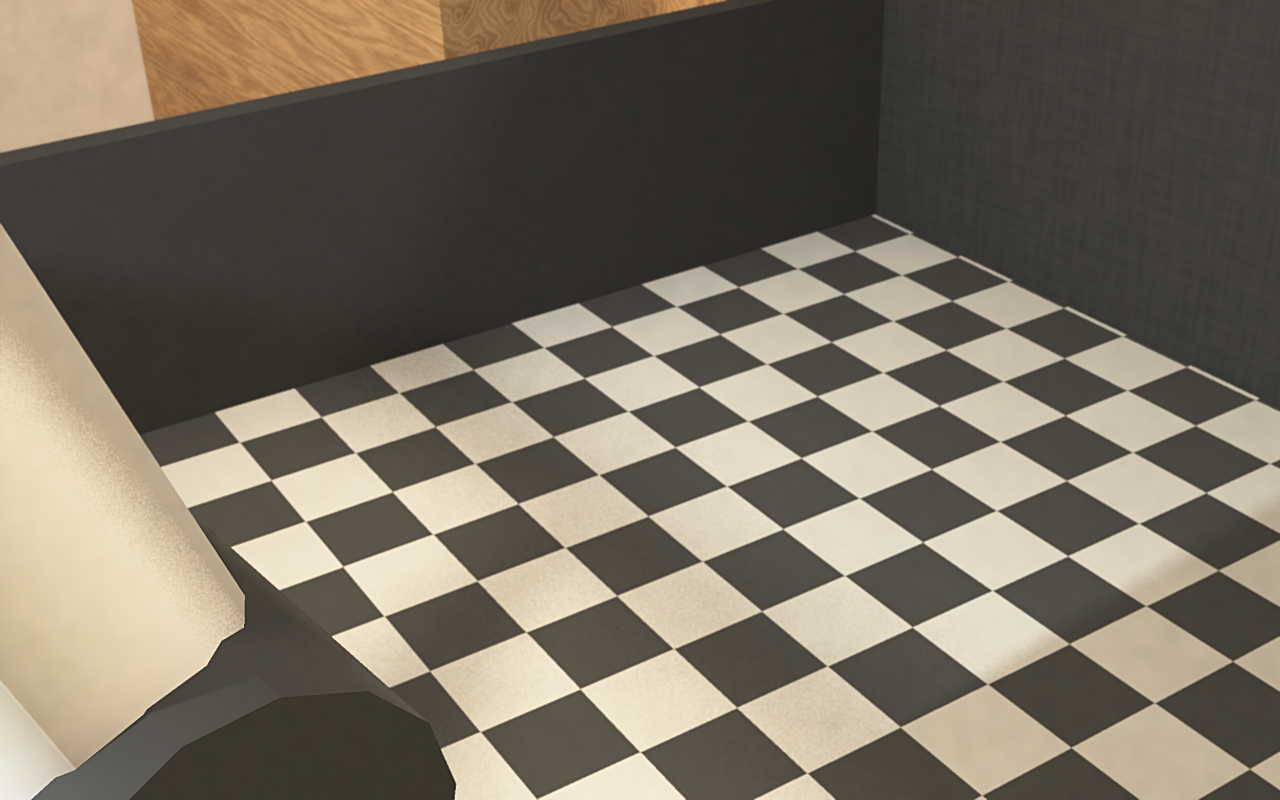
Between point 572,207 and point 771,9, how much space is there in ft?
0.595

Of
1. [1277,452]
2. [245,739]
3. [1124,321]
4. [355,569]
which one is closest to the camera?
[245,739]

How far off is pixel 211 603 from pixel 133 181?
549 millimetres

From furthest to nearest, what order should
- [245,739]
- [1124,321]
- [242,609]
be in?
[1124,321] → [242,609] → [245,739]

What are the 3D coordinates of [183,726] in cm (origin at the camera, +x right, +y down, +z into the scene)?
(-9.0, 6.5, 31.4)

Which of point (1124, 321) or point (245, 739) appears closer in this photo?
point (245, 739)

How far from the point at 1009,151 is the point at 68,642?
80.1 cm

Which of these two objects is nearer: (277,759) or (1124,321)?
(277,759)

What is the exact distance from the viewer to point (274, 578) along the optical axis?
2.510 feet

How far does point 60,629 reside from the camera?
30.0 centimetres

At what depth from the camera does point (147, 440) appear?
88.6 cm

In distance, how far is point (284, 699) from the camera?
0.321m

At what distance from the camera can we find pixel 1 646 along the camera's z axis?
29.4cm

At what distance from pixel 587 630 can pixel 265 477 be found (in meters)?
0.226

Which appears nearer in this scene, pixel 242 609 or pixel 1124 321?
pixel 242 609

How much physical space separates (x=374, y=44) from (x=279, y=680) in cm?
93.3

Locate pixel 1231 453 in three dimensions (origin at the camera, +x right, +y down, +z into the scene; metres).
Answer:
(0.311, 0.028, 0.834)

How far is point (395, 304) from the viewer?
947mm

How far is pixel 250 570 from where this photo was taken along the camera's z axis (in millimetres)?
396

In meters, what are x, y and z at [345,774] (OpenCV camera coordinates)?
(-0.063, 0.080, 0.340)

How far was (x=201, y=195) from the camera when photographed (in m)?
0.855

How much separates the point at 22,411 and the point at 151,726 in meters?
0.072

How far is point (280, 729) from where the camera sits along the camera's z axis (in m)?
0.324
